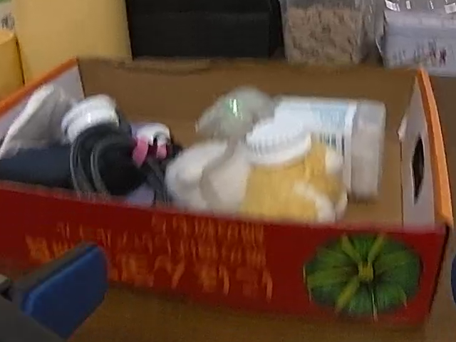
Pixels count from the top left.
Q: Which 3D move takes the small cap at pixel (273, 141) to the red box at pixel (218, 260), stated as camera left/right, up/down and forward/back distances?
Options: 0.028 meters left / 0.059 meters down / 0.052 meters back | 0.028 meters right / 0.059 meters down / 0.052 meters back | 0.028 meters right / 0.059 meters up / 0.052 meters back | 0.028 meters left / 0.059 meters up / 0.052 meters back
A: 0.028 meters left / 0.059 meters down / 0.052 meters back
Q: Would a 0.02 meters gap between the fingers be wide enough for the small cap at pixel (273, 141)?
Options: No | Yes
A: No
